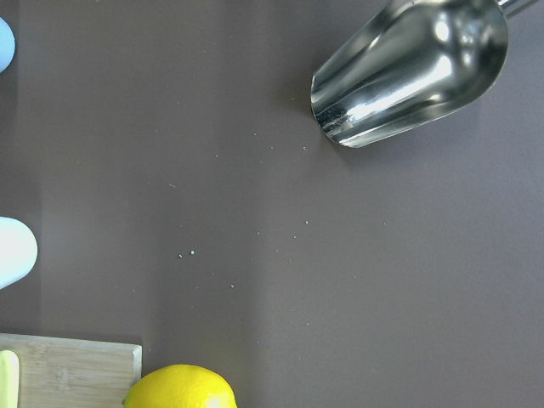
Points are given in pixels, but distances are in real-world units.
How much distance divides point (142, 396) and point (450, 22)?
1.207ft

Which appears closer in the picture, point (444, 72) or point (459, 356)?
point (444, 72)

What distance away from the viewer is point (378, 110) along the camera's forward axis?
12.18 inches

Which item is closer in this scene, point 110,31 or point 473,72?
point 473,72

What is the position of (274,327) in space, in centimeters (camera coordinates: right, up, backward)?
(0.2, -10.8, -34.1)

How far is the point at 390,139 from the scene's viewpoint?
0.330 m

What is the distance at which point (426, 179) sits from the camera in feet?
1.082

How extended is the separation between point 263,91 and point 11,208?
25.0 cm

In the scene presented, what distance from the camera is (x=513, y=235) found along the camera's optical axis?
32.6 cm

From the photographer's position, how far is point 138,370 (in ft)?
1.129

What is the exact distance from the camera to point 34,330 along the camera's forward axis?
35.5cm

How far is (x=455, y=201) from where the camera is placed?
0.329m

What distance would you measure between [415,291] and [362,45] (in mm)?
205

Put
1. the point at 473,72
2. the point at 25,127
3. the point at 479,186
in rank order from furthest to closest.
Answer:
the point at 25,127 → the point at 479,186 → the point at 473,72

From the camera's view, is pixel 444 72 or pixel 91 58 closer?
pixel 444 72

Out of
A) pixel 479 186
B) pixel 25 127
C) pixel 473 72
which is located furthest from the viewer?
pixel 25 127

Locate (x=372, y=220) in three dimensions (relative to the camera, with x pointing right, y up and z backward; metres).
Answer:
(0.085, -0.015, -0.333)

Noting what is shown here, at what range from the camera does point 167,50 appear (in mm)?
342

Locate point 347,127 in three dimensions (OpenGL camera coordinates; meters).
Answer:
(0.060, 0.061, -0.319)

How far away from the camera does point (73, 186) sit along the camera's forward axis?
35.0cm

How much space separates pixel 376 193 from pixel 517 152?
11.9 cm

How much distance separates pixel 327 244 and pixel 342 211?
31mm

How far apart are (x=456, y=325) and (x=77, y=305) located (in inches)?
13.02
